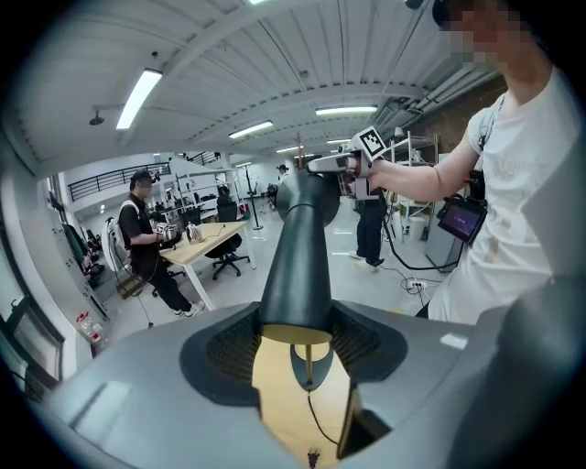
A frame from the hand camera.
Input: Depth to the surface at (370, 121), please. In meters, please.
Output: Looks like 3.076 m.
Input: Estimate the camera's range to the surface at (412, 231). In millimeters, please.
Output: 2161 mm.
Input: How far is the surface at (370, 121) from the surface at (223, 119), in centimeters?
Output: Approximately 401.6 cm.
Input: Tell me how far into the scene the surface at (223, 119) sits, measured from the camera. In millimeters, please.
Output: It's about 2451 mm away.
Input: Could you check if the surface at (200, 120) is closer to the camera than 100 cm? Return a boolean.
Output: false
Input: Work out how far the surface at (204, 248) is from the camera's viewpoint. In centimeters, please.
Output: Its depth is about 118.0 cm.
